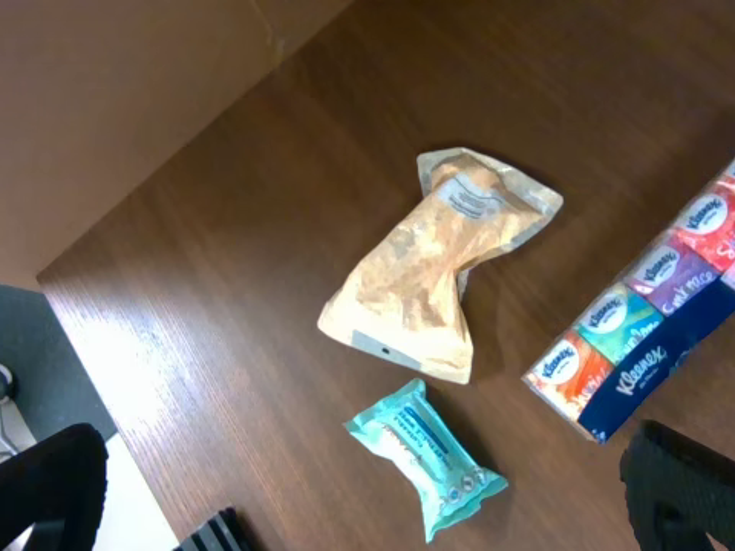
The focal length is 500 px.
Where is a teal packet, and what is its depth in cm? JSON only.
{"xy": [401, 429], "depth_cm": 40.8}
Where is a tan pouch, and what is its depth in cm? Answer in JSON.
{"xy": [391, 314], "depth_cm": 44.8}
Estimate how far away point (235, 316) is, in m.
0.508
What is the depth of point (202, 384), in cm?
49.8
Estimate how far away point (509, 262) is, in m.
0.460
